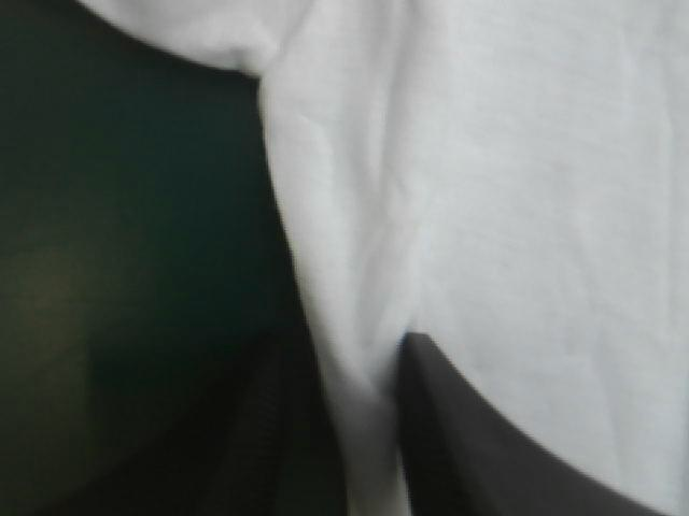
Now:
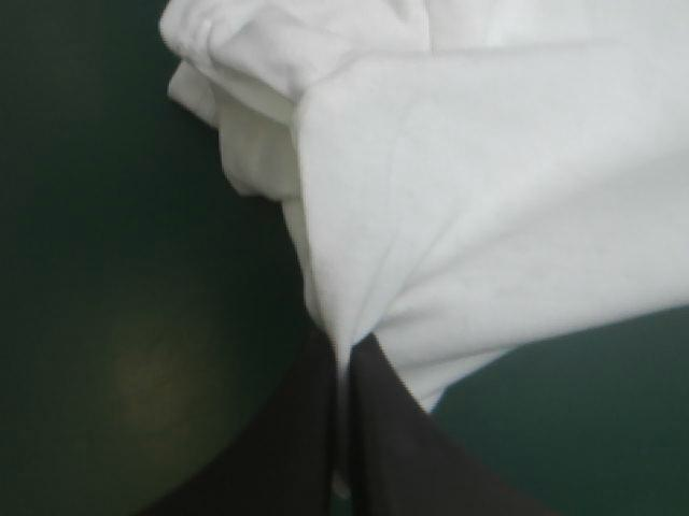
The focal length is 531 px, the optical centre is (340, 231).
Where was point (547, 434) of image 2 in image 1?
out of view
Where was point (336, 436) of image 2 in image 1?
on the gripper
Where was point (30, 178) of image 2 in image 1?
out of view
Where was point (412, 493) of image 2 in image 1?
on the gripper
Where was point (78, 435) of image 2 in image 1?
out of view
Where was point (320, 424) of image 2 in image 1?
on the gripper
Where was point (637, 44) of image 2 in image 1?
out of view
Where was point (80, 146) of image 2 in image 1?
out of view
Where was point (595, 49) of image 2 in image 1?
out of view
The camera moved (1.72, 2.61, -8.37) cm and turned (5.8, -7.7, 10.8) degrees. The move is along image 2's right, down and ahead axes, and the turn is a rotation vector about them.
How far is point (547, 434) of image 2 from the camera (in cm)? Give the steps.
Match in image 1: out of view, so can't triangulate
Depth ≈ 20.2 cm
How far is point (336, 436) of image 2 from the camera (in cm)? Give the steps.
Match in image 1: it moves with the camera, so can't triangulate
Depth ≈ 10.5 cm
